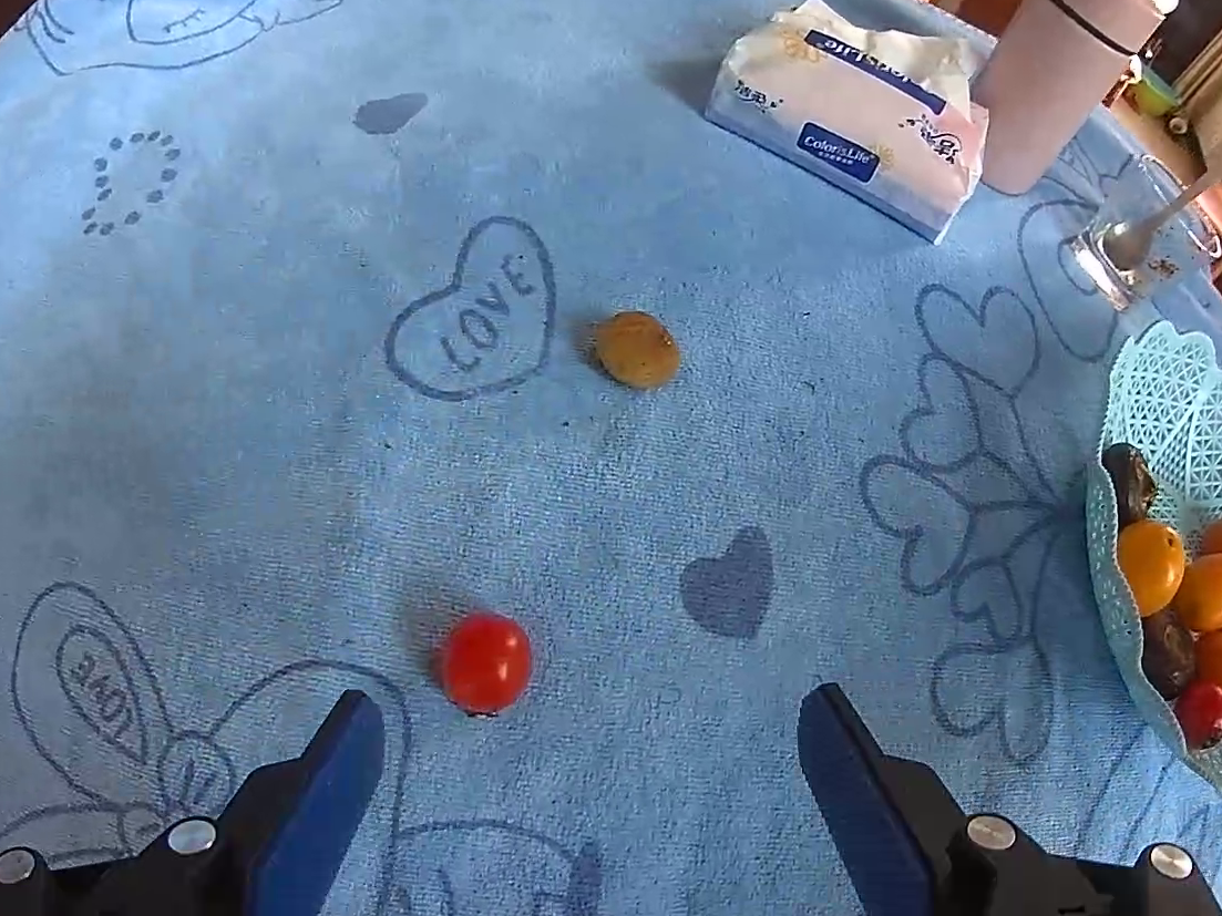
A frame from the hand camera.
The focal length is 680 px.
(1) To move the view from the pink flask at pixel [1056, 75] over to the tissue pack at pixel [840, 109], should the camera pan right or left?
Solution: left
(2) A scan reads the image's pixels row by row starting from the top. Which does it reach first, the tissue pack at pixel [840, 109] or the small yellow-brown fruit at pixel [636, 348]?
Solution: the tissue pack
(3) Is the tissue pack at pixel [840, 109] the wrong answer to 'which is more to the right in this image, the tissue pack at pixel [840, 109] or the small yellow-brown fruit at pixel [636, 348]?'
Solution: no
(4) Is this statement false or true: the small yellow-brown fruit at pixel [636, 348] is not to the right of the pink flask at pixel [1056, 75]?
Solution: true
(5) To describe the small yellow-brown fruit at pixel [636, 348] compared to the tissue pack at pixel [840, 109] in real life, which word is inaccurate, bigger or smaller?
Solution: bigger
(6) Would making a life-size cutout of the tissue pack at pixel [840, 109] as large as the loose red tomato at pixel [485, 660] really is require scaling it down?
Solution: yes
